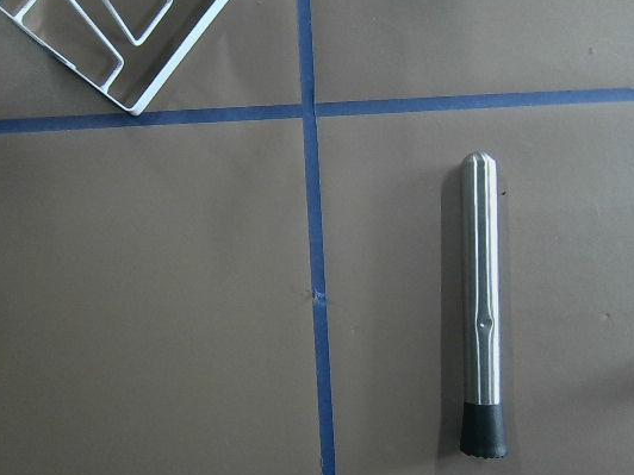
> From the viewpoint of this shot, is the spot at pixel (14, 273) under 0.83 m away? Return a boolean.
True
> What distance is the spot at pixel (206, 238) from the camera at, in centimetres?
I'd estimate 39.4 cm.
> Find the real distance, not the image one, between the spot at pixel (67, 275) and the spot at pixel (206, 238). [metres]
Around 0.102 m.
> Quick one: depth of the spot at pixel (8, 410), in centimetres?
Somewhere near 38.5 cm.
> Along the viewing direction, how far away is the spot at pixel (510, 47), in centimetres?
It's 40.5 cm away.
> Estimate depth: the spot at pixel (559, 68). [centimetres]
Estimated at 40.5 cm.
